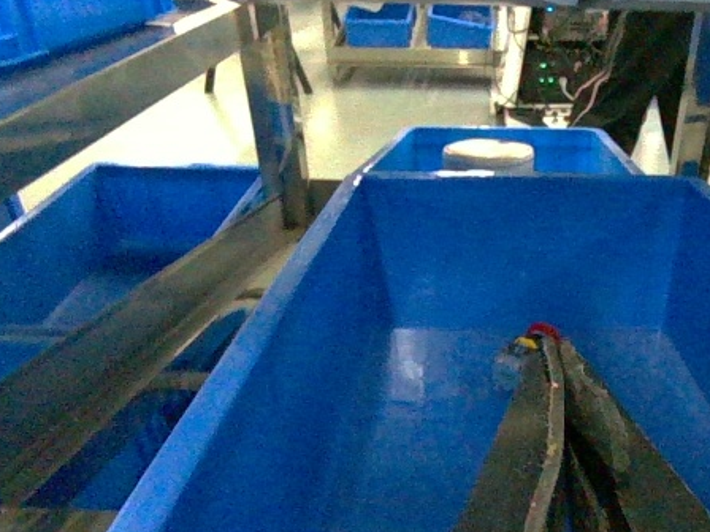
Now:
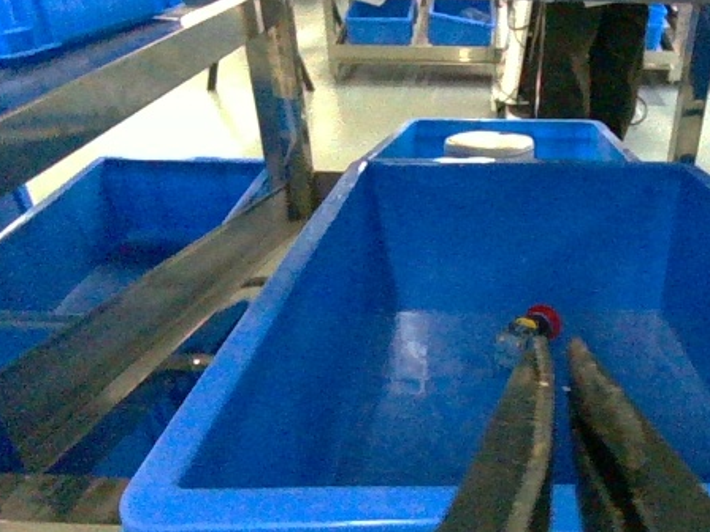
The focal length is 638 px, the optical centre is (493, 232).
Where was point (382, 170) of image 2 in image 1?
[378, 184]
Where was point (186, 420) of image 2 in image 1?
[162, 471]
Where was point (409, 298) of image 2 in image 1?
[406, 314]
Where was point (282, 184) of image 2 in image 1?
[277, 193]
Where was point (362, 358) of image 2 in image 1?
[356, 380]
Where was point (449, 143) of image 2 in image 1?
[447, 152]
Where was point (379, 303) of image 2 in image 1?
[375, 320]
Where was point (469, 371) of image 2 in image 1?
[467, 393]
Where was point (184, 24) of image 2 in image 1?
[177, 30]
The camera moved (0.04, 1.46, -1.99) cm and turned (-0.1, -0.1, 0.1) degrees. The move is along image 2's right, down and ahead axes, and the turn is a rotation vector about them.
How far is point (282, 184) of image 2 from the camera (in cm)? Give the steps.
Same point in image 1: (277, 193)
Lens distortion: small
With the camera's turn undone = (277, 193) rotated by (0.1, 0.1, -0.1) degrees = (278, 192)
Parallax in y = 192 − 184 = 8 px, too small to triangulate
Depth ≈ 111.3 cm
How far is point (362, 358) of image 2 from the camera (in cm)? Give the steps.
Same point in image 1: (356, 380)
Lens distortion: small
With the camera's turn undone = (356, 380) rotated by (0.1, 0.1, -0.1) degrees = (357, 379)
Parallax in y = 379 − 358 = 21 px
Pixels from centre = 379 − 232 = 147 px
Depth = (focal length × move down − pixels from centre × move ahead) / parallax = (638 × 1.46 − 147 × (-1.99)) / 21 = (931.48 − (-292.53)) / 21 = 1224.01 / 21 = 58.3 cm
